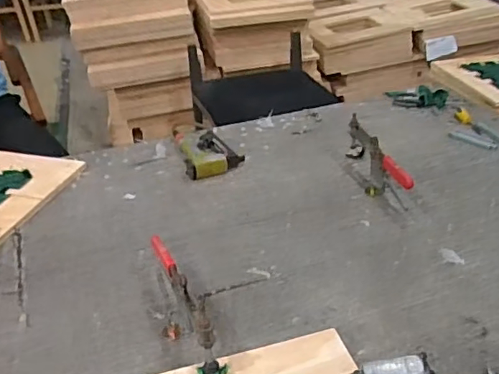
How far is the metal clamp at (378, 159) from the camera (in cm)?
118.9
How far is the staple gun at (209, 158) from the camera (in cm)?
134.0
